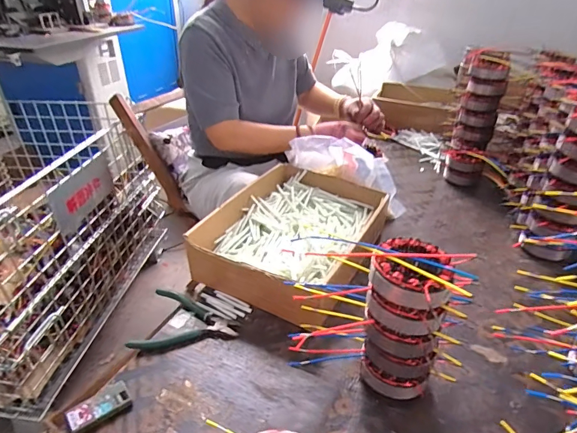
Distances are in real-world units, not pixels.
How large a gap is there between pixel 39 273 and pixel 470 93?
110.2 cm

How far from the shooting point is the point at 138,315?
1.32 m

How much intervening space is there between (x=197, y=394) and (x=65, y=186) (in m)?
0.70

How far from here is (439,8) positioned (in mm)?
1762

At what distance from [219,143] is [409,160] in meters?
0.51

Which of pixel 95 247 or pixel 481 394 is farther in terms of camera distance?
pixel 95 247

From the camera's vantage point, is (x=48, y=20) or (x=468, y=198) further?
(x=48, y=20)

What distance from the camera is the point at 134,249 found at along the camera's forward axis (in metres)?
1.33

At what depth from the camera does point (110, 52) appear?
1.72 meters

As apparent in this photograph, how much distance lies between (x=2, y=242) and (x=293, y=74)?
2.591 ft

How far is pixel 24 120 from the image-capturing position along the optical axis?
136.4cm

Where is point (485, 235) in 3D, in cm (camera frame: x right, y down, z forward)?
(39.2, 3.9, 79.5)

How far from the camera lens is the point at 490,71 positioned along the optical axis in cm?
91.7

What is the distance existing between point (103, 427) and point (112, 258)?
818mm

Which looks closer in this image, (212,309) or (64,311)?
(212,309)

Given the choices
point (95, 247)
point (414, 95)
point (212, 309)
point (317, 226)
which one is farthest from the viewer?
point (414, 95)

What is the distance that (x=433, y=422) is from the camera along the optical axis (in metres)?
0.47

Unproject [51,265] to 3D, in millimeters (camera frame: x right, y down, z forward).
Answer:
(-569, 119, 961)

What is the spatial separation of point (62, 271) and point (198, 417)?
26.81 inches

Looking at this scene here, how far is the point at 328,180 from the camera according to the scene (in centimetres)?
79.0

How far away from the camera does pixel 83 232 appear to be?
1038mm

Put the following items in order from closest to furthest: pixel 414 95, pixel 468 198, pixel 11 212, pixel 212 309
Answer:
pixel 212 309
pixel 11 212
pixel 468 198
pixel 414 95

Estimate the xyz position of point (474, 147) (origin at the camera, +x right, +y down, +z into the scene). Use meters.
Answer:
(0.457, -0.169, 0.981)
